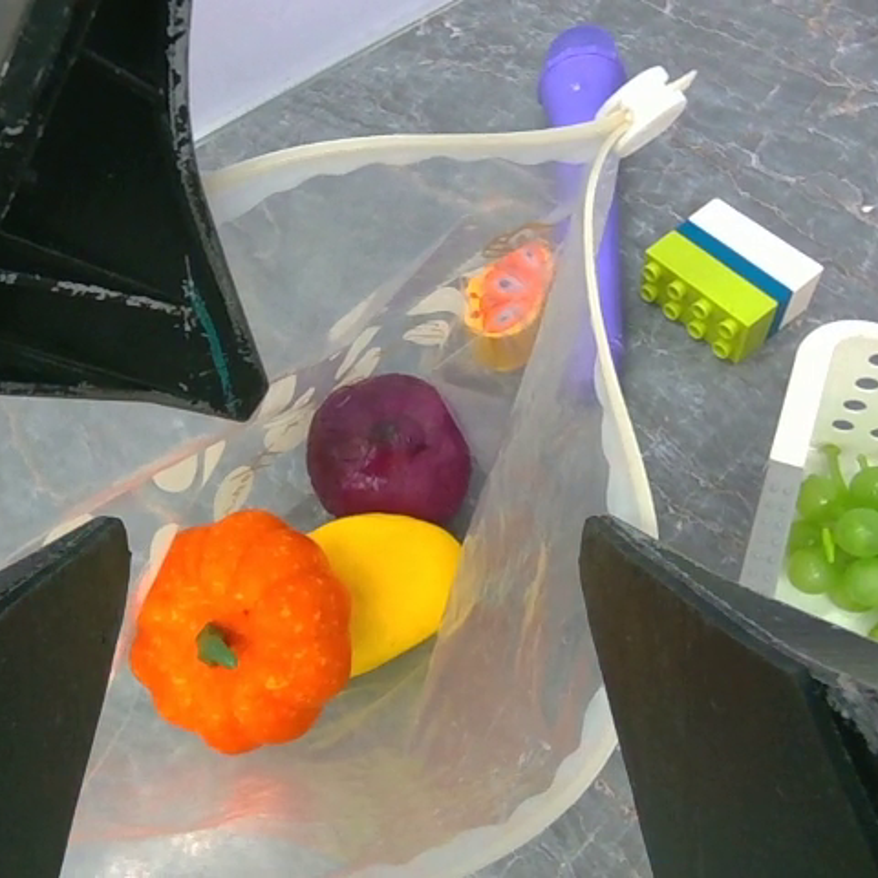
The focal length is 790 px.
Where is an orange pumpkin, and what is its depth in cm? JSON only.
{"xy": [238, 650], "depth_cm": 26.1}
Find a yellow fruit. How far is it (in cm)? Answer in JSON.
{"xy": [390, 553], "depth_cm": 31.2}
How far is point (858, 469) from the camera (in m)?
0.342
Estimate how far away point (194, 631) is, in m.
0.265
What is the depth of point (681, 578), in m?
0.107
